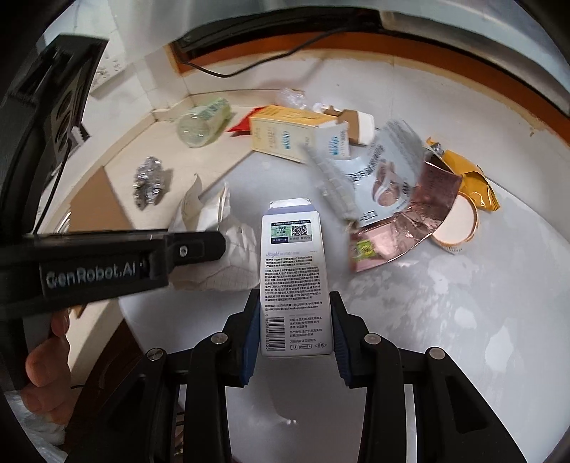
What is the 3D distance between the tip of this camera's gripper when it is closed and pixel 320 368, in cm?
5.5

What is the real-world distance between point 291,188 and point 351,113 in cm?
15.1

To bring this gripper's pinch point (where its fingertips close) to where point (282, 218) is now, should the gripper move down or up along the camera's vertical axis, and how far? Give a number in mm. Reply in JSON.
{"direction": "up", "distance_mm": 49}

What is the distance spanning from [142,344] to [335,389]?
17.1 centimetres

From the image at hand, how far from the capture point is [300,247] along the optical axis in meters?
0.114

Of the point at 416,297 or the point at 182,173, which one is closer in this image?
the point at 416,297

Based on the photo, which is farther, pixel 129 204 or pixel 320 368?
pixel 129 204

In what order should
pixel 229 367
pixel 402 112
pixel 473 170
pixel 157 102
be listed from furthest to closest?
1. pixel 157 102
2. pixel 402 112
3. pixel 473 170
4. pixel 229 367

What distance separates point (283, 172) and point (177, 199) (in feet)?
0.501

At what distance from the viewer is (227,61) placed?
13.04 inches

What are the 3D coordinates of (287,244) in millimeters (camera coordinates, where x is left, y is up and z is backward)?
(2, -2, -115)

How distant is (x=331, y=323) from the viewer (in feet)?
0.317

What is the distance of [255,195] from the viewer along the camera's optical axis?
0.798 feet

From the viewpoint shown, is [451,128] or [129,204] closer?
[451,128]

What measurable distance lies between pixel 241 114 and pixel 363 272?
408mm

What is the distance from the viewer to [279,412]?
0.383ft

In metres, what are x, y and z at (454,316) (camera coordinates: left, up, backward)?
(-0.128, -0.060, -0.130)

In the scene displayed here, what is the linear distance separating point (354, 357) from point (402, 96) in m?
0.322

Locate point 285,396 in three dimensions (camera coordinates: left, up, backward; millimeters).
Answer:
(4, -108, -123)

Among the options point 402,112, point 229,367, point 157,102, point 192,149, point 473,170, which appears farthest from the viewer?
point 157,102

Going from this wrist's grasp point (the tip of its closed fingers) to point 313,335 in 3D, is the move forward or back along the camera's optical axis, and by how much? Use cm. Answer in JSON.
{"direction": "back", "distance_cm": 3.4}

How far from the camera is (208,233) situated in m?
0.119

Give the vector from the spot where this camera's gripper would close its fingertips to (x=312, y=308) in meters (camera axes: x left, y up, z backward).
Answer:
(-0.009, 0.004, 0.029)

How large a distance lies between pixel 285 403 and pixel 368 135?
12.02 inches

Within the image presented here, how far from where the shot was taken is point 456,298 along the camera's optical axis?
5.42 inches

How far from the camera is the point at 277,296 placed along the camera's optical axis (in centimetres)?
10.4

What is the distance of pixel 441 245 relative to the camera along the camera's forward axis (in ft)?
0.530
